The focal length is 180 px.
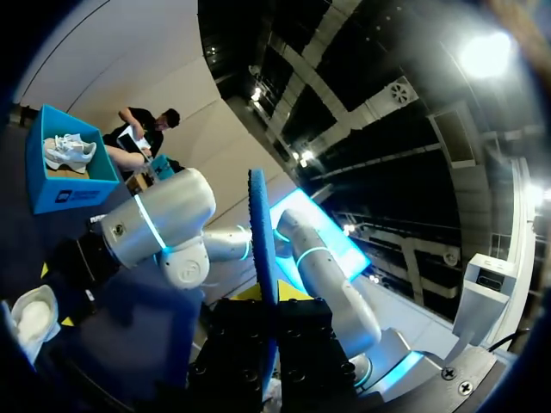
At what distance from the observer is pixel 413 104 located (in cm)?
243.4

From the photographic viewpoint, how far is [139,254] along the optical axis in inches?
8.00

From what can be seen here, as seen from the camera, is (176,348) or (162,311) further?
(162,311)

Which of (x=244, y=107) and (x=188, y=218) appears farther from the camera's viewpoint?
(x=244, y=107)

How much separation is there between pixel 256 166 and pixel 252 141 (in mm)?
371

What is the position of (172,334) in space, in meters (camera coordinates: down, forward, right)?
(0.436, 0.459, -0.358)

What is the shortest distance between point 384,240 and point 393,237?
0.46 meters

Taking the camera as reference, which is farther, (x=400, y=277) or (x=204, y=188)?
(x=400, y=277)

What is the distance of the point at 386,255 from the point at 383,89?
5.87 m

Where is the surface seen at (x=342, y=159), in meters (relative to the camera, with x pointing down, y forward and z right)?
(-1.650, 5.428, 2.199)

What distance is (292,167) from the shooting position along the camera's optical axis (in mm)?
7263

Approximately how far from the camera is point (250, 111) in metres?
6.75

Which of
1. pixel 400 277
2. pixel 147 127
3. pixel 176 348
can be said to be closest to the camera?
pixel 176 348

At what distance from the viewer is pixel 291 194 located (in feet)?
6.11

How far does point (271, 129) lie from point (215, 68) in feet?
11.26

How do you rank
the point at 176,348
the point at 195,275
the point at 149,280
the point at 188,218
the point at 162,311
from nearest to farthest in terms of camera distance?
the point at 195,275 → the point at 188,218 → the point at 176,348 → the point at 162,311 → the point at 149,280

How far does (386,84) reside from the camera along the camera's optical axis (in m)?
2.64

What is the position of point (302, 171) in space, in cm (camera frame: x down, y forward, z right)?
(-158.6, 721.3, 116.2)

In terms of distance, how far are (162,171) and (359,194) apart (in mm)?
5809

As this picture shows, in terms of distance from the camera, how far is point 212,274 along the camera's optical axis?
198.2 cm

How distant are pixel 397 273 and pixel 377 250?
134.5cm

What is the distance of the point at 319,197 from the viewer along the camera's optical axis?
22.402ft

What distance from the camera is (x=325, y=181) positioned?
6754 mm
